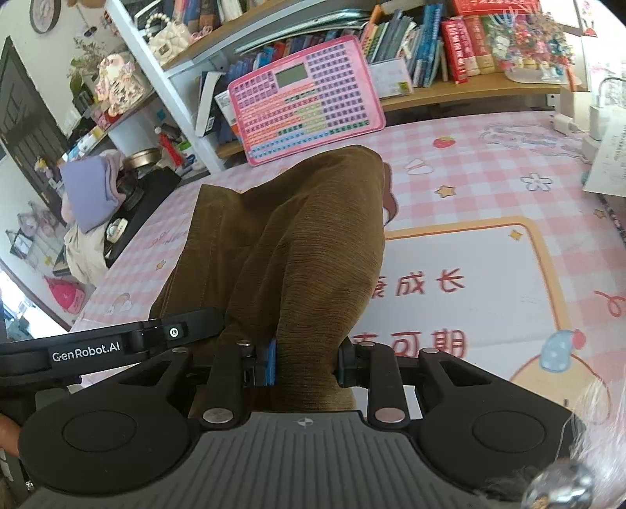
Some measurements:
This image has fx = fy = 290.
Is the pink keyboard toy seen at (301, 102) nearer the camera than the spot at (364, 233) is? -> No
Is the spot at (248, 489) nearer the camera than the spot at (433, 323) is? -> Yes
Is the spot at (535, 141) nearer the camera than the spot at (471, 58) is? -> Yes
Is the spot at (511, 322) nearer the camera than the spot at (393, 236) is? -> Yes
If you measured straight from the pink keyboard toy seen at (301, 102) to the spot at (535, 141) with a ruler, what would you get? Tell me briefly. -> Looks like 17.9 inches.
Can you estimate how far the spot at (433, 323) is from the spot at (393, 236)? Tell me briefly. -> approx 4.7 inches
